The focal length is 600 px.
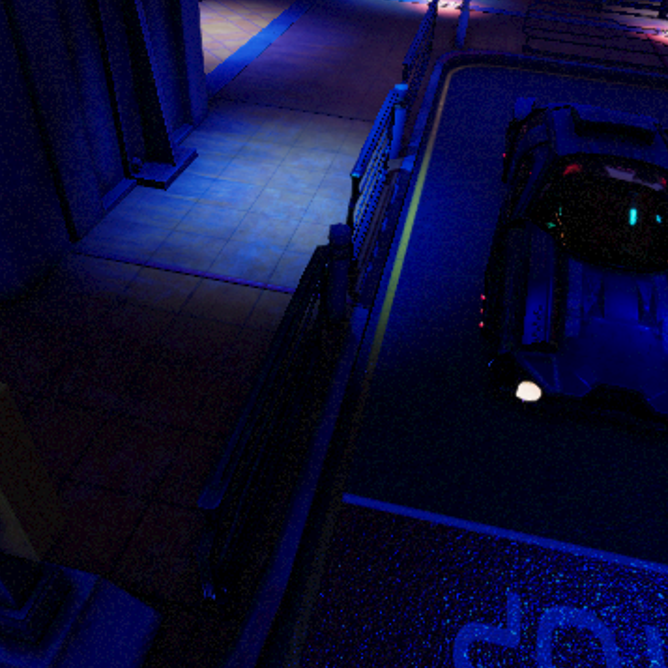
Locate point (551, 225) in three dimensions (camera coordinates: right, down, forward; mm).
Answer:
(2133, -1060, 5805)

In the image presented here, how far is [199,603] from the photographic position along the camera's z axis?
403 cm

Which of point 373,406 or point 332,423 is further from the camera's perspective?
point 373,406

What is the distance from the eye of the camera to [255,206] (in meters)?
7.94

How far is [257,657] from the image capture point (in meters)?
3.80

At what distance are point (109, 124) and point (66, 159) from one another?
1.20 m

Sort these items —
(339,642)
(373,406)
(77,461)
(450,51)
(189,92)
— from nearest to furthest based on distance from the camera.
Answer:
(339,642)
(77,461)
(373,406)
(189,92)
(450,51)

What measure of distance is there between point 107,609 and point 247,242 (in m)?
4.74

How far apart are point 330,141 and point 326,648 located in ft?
25.0

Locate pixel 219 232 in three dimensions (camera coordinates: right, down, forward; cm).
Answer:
(-139, -124, 742)

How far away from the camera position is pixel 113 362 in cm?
567

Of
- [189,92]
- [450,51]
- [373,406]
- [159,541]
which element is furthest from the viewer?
[450,51]

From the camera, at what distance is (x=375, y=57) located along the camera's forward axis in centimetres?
1292

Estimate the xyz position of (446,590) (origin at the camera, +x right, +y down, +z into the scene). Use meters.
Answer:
(0.83, 1.89, 4.37)

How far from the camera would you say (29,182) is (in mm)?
6058

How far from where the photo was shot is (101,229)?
7339 millimetres

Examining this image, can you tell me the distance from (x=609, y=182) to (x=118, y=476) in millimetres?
5248

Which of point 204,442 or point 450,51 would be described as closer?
point 204,442

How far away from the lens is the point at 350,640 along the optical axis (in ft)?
13.4

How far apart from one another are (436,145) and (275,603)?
823cm

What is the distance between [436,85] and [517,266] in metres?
7.61

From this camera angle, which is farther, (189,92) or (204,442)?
(189,92)

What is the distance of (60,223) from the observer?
668 centimetres
